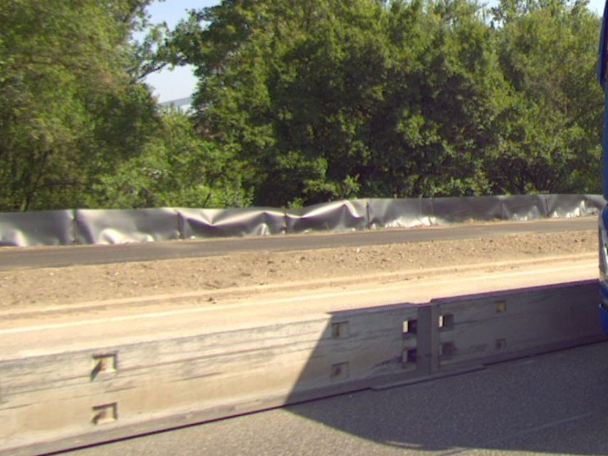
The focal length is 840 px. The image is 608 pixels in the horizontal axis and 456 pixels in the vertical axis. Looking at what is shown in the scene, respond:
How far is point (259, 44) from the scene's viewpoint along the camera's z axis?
20.2 meters

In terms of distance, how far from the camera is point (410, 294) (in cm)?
963

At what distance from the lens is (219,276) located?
10482mm

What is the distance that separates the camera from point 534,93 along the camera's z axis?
22345 millimetres

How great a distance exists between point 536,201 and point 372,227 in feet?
17.8

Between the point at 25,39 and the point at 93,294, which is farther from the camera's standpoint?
the point at 25,39

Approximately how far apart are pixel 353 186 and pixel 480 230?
11.2ft

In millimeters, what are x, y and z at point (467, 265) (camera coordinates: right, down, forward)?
(2273, 505, 11655)

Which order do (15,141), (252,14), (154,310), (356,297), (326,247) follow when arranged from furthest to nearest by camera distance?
(15,141)
(252,14)
(326,247)
(356,297)
(154,310)

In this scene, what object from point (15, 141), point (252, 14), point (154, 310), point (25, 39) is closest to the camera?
point (154, 310)

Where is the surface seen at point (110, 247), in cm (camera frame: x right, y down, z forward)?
(-260, 25, 1248)

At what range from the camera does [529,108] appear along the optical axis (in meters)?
22.0

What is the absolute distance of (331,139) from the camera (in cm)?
1840

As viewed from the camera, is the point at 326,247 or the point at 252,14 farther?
the point at 252,14

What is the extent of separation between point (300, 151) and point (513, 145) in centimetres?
535

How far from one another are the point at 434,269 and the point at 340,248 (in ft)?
5.23

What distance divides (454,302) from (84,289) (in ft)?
12.9

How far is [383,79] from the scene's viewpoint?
17864mm

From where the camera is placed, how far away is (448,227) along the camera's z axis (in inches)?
625

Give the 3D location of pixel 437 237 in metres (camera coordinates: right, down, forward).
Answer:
(2.17, 0.16, 13.60)

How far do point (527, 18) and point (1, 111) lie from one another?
1657 centimetres

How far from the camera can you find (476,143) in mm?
20635

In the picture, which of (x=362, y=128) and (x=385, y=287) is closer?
(x=385, y=287)
